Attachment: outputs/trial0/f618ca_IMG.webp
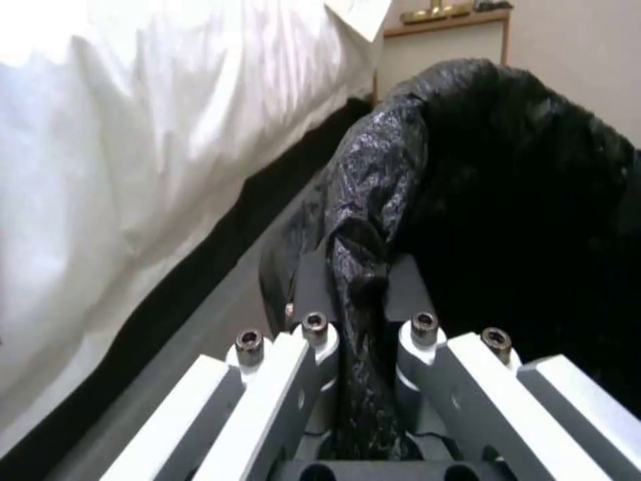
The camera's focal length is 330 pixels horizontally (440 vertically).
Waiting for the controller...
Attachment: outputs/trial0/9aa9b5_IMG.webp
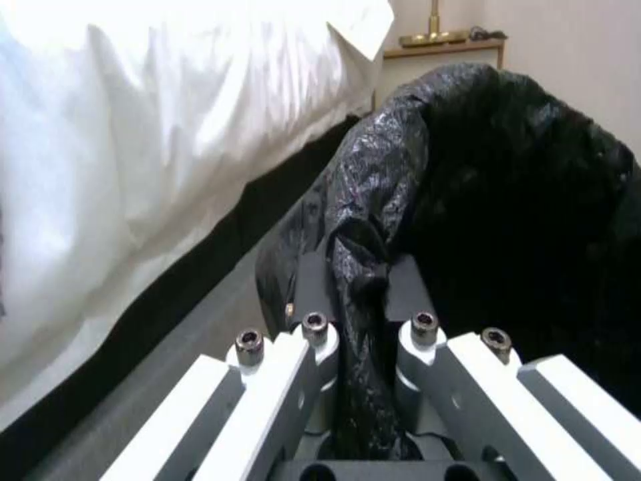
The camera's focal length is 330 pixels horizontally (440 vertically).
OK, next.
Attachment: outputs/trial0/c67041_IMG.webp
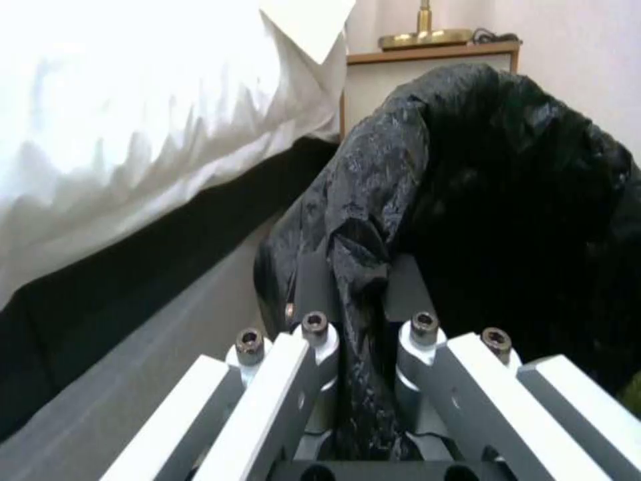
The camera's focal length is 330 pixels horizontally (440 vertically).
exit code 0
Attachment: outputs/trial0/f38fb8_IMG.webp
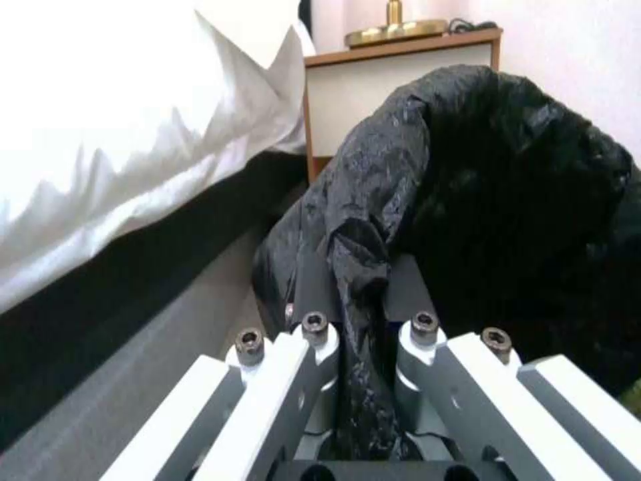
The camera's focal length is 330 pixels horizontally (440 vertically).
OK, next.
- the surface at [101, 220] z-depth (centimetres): 33.5
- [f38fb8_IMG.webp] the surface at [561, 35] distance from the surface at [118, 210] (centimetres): 98.7
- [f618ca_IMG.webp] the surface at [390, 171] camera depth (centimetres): 11.9
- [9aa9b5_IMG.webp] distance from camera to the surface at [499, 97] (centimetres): 15.5
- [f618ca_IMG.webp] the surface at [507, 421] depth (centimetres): 6.3
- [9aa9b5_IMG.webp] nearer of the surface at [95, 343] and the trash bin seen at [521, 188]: trash bin seen at [521, 188]
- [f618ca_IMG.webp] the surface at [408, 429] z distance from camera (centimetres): 9.7
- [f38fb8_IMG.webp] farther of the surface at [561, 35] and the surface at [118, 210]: surface at [561, 35]
